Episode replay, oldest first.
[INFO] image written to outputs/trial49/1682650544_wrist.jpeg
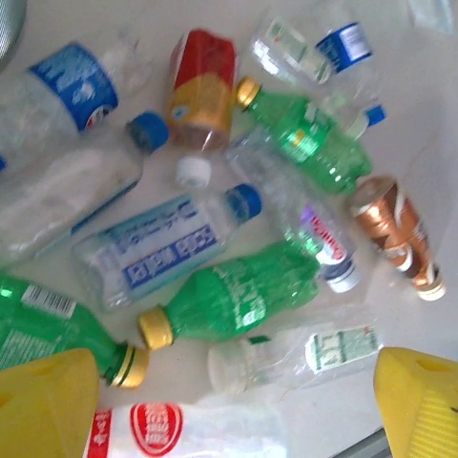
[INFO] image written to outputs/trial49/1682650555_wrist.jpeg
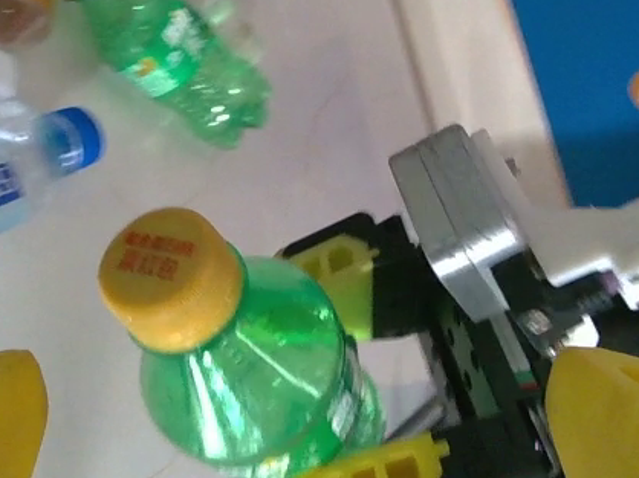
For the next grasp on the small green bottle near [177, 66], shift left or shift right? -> Left.
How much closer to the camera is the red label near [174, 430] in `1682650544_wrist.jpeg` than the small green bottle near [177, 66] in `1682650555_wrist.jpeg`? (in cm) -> 10.2 cm.
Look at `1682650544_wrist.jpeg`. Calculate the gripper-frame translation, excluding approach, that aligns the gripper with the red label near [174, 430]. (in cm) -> 4.0 cm left, 16.4 cm down.
